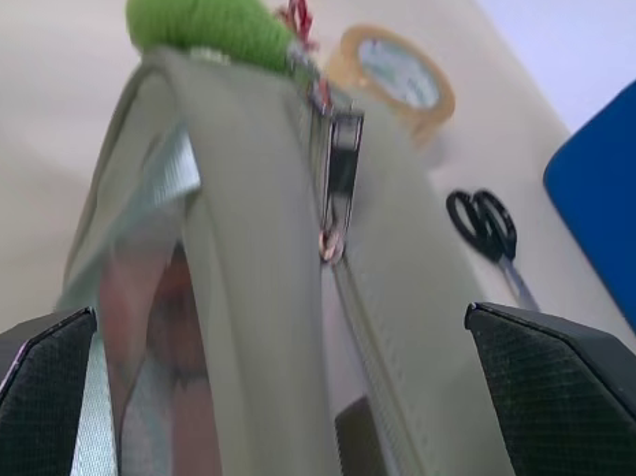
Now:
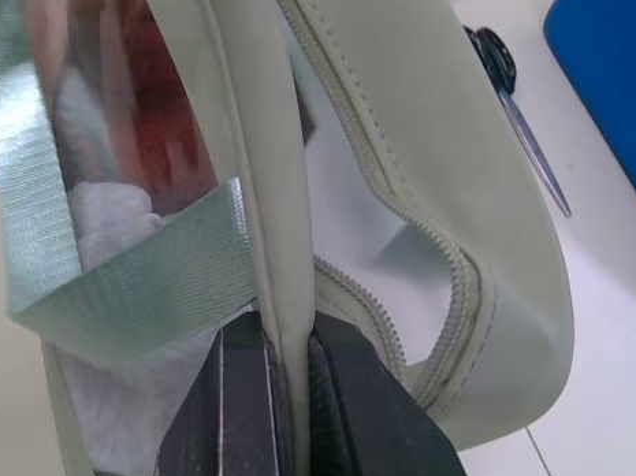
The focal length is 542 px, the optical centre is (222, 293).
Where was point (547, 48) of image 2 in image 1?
[549, 202]
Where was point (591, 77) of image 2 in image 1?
[595, 236]
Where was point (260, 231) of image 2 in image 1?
moved
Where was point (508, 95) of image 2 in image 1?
[509, 261]
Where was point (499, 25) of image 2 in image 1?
[499, 186]
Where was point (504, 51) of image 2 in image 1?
[504, 214]
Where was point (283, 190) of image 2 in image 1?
moved
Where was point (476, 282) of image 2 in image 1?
moved
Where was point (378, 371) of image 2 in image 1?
on the gripper
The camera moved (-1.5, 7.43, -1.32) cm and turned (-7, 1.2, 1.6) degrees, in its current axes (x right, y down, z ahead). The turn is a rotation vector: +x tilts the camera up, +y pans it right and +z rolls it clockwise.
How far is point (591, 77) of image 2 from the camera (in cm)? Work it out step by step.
Same point in image 1: (595, 236)
Lens distortion: too large to triangulate
Depth by eye ~ 45.3 cm
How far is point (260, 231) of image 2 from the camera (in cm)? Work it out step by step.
Same point in image 1: it moved, so can't triangulate
Depth by eye ~ 8.3 cm
